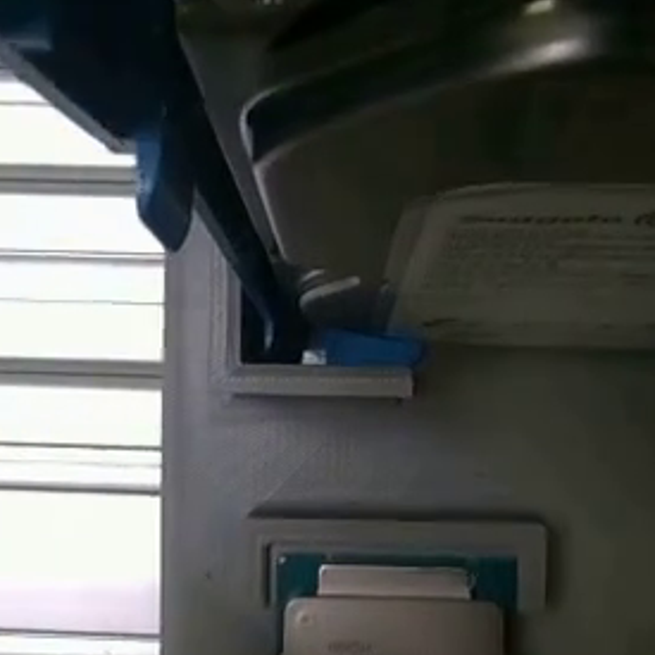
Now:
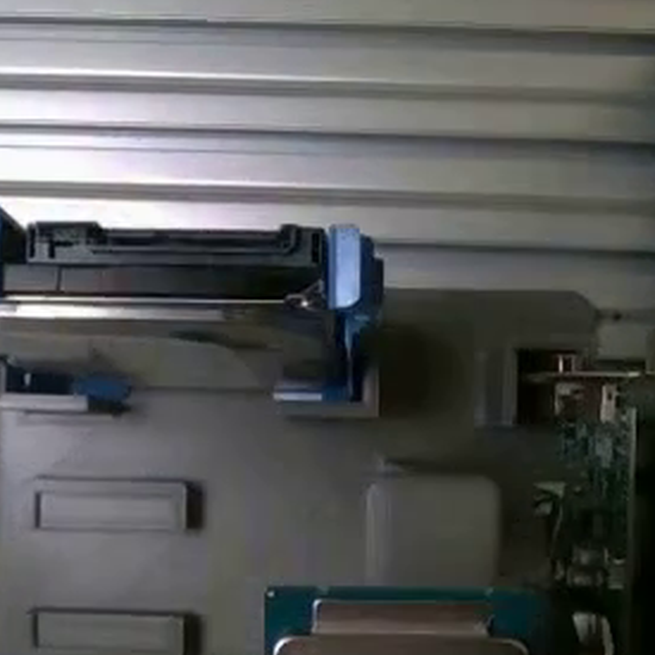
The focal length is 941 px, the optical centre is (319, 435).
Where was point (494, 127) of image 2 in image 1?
out of view
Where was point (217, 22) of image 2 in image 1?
out of view
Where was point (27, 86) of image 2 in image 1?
out of view
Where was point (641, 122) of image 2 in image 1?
out of view
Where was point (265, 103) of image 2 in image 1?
out of view
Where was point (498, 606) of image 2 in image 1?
on the gripper
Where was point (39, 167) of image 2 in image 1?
out of view
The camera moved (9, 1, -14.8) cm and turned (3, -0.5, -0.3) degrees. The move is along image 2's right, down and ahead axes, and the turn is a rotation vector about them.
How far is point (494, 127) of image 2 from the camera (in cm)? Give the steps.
Same point in image 1: out of view, so can't triangulate
Depth by eye ≈ 34.0 cm
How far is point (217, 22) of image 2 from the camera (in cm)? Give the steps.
Same point in image 1: out of view, so can't triangulate
Depth by eye ≈ 34.6 cm
